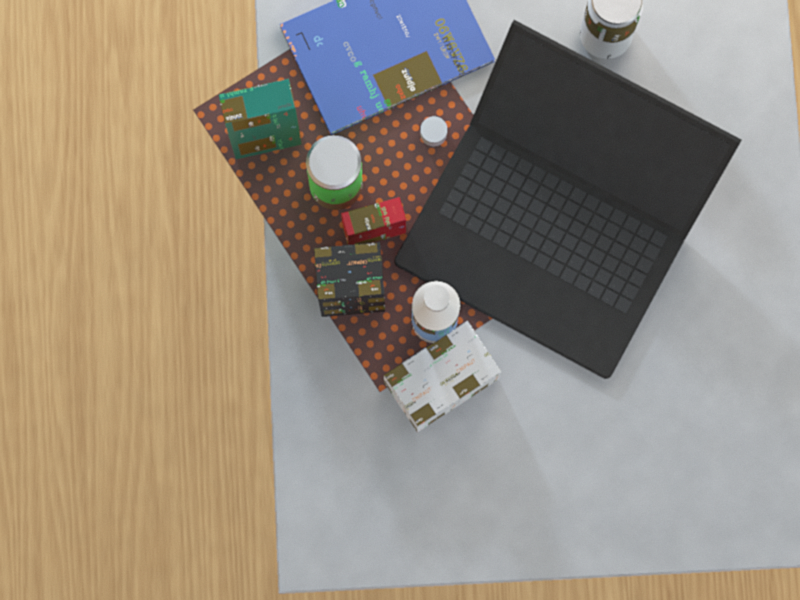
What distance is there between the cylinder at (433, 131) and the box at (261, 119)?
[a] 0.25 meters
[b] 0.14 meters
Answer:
[a] 0.25 meters
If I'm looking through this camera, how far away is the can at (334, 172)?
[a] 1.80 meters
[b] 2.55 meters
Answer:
[b] 2.55 meters
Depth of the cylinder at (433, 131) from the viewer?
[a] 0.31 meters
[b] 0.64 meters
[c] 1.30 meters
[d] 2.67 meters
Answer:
[d] 2.67 meters
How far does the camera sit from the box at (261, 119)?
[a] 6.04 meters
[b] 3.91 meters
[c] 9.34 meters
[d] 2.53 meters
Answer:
[d] 2.53 meters
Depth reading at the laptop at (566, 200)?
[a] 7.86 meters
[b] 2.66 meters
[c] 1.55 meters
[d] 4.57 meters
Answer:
[b] 2.66 meters
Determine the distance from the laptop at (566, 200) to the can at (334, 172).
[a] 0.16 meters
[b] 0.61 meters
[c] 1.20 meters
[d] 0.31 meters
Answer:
[d] 0.31 meters
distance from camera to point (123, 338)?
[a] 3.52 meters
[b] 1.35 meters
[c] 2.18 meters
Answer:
[a] 3.52 meters
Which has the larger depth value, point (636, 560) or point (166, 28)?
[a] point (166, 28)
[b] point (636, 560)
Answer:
[a] point (166, 28)
